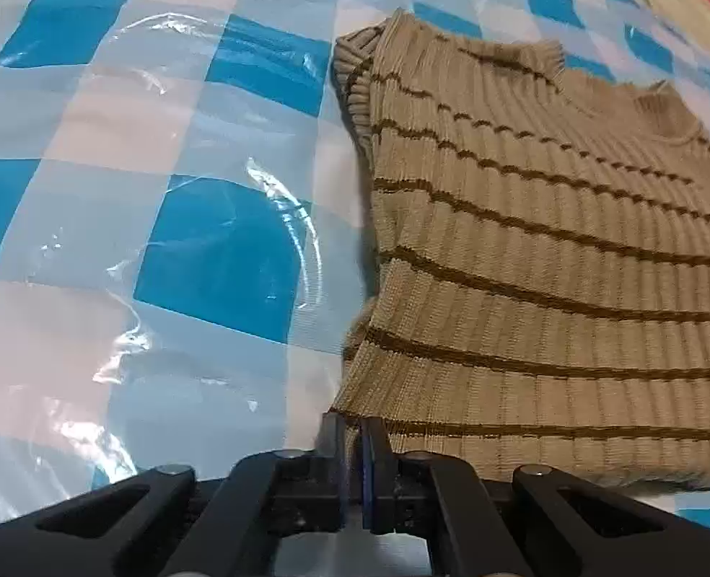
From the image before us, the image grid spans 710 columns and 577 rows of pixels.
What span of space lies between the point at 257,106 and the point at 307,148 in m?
0.031

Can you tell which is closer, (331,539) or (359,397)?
(331,539)

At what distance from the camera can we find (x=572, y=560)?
0.213 ft

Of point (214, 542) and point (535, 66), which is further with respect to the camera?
point (535, 66)

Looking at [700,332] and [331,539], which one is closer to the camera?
[331,539]

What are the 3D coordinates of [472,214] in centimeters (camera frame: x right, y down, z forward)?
(4.3, -2.7, 19.2)

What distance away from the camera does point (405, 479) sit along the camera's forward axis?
10.5 cm

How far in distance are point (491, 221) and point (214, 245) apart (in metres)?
0.099

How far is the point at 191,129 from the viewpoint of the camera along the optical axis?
0.205m

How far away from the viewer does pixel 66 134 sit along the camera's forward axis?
0.189m

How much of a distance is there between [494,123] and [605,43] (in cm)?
27.8

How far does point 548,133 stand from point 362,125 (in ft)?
0.293

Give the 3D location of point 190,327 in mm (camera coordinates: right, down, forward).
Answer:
(-52, 12, 165)

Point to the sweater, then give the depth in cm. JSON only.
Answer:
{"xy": [578, 263], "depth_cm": 19.8}

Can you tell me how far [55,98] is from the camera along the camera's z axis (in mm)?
197

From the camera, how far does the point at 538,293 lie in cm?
18.9

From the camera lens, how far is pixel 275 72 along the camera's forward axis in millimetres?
236

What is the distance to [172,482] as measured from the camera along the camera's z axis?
0.090 meters
